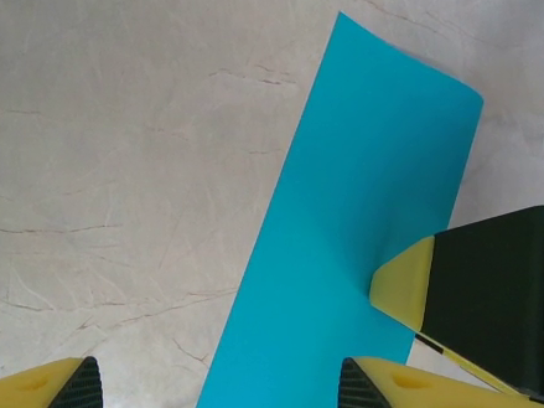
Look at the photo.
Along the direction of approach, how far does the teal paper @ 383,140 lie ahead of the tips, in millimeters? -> Roughly 134 millimeters.
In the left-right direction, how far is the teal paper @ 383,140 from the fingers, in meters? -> Right by 0.074 meters.
